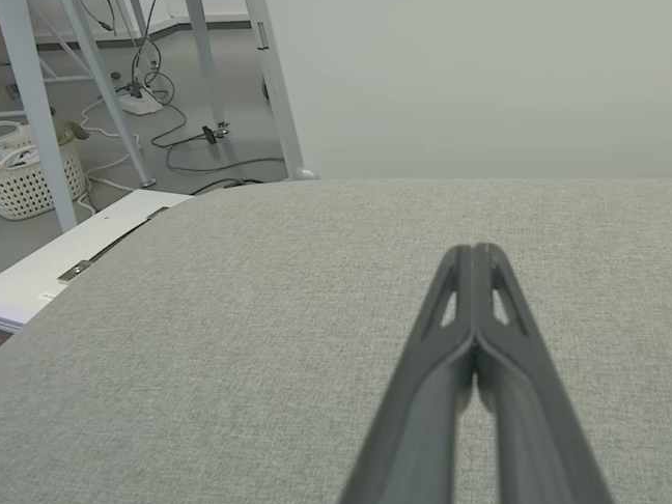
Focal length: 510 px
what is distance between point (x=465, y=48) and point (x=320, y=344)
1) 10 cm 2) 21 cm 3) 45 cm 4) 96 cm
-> 3
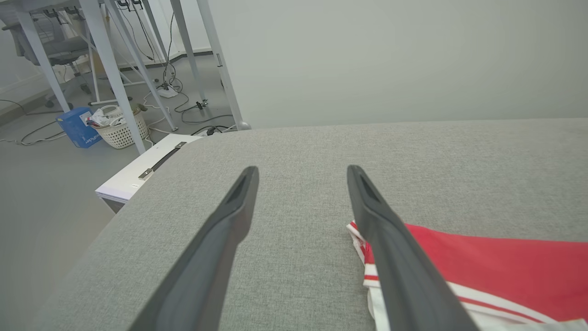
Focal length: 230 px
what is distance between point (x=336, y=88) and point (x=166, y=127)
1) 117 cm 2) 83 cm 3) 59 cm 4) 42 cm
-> 1
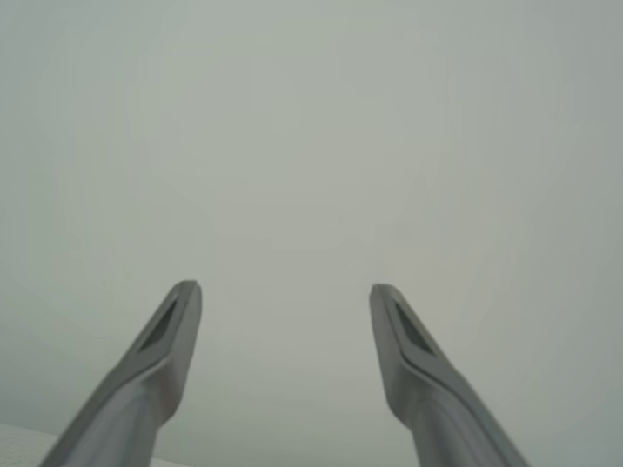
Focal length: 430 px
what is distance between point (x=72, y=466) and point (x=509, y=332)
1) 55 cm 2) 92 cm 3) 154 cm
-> 1
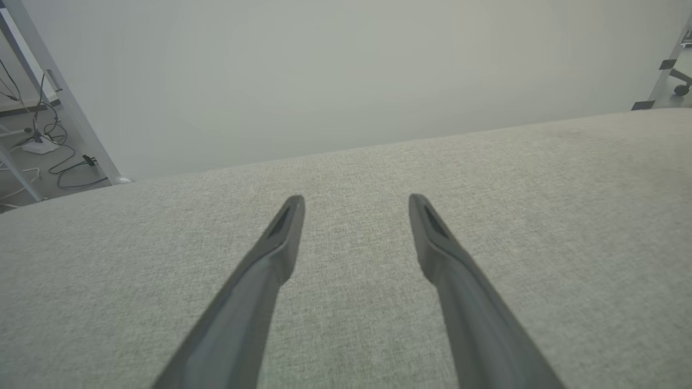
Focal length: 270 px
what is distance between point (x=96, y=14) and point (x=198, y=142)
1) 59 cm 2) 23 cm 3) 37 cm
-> 2
